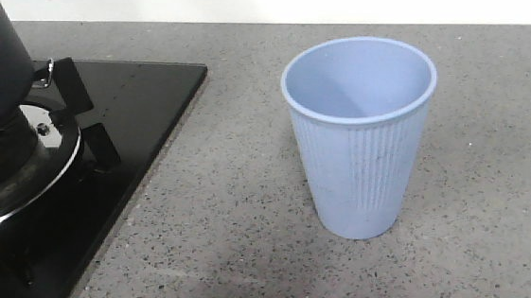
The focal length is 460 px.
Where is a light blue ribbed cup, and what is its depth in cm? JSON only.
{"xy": [361, 137], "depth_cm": 22.9}
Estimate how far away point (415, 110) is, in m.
0.226
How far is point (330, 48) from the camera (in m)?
0.279
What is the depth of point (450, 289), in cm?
27.8
